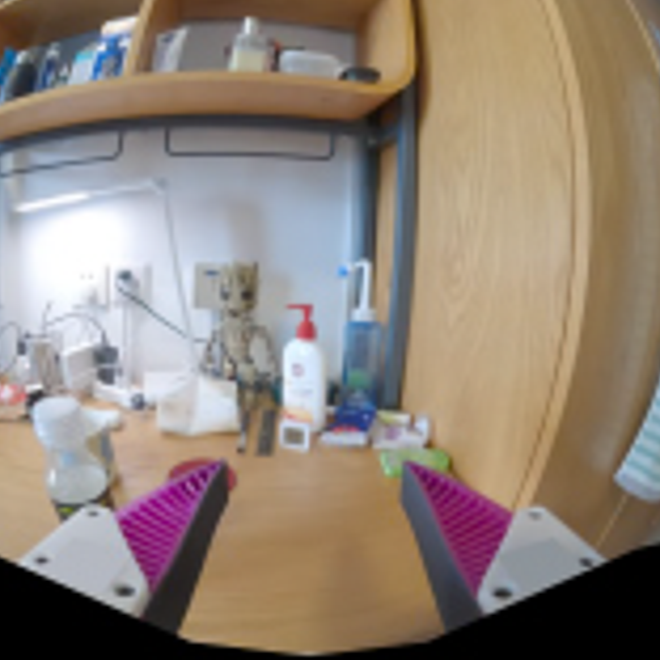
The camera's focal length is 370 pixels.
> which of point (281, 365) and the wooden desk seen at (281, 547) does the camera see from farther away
point (281, 365)
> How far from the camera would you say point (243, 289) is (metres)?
0.580 m
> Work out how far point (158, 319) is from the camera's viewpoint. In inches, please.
27.3 in
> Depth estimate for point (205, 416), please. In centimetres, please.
54.0 cm
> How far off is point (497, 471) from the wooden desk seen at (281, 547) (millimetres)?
258 mm
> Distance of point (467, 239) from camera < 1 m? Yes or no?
yes
